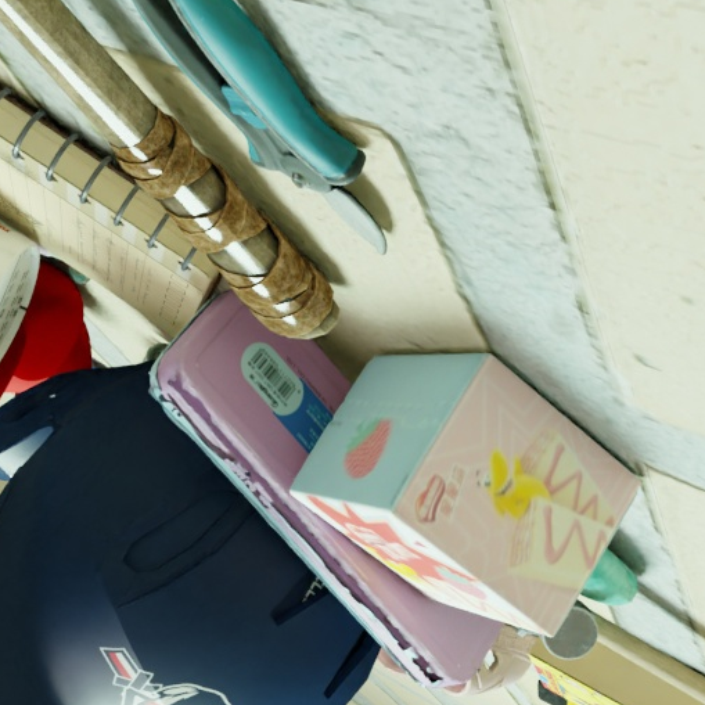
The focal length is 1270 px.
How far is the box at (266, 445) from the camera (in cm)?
59.9
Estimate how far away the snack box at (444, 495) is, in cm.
53.9
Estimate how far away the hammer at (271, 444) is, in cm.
87.2
